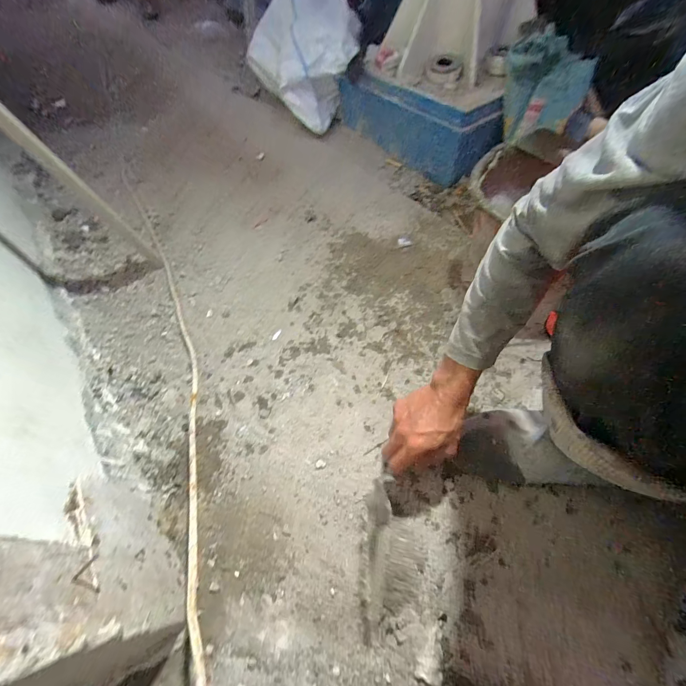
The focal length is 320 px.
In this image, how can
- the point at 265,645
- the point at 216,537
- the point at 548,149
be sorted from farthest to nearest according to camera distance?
1. the point at 548,149
2. the point at 216,537
3. the point at 265,645

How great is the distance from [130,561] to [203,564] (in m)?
0.138

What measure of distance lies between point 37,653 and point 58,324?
23.70 inches

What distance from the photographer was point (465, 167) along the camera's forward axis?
94.8cm

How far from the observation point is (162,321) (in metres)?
0.721

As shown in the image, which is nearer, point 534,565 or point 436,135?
point 534,565

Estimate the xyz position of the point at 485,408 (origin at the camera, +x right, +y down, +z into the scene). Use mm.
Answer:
(256, 117, 573)

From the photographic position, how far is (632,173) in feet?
0.633

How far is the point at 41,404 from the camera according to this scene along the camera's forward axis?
416mm

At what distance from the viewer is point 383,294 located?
2.483ft

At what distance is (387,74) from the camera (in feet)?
3.584

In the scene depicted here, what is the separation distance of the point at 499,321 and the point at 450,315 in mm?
331

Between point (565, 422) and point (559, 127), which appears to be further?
point (559, 127)

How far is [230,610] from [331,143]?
1342 millimetres

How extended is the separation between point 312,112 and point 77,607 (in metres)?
1.326

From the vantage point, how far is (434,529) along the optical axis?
0.477 meters

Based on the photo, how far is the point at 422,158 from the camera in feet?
3.195

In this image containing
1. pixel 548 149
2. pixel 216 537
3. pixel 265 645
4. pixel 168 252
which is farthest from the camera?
pixel 168 252

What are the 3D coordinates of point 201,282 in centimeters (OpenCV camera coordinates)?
(-34.9, -14.9, 79.0)

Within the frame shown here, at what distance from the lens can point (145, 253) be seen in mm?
785

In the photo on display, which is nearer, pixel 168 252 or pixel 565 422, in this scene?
pixel 565 422

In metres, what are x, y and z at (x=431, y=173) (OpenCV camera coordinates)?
(0.273, -0.522, 0.987)

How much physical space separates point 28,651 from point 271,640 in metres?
0.271
